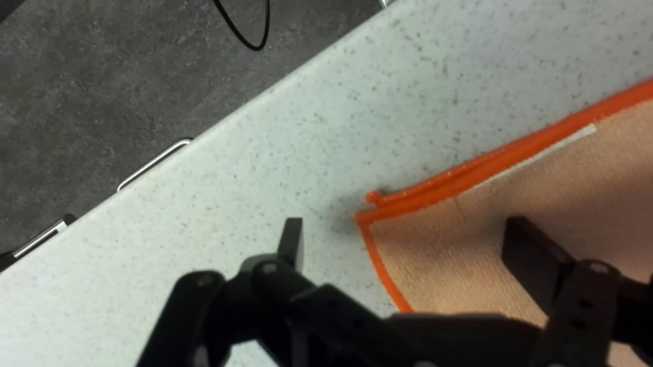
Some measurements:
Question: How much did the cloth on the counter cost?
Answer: Can't tell from the photo.

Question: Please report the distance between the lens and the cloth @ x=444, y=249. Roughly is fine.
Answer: 7 inches

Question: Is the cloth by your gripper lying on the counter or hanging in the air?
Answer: The cloth is lying on the counter.

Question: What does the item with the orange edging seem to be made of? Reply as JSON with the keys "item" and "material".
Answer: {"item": "cloth", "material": "woven or knitted fabric"}

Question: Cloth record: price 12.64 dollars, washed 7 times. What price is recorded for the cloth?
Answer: 12.64 dollars

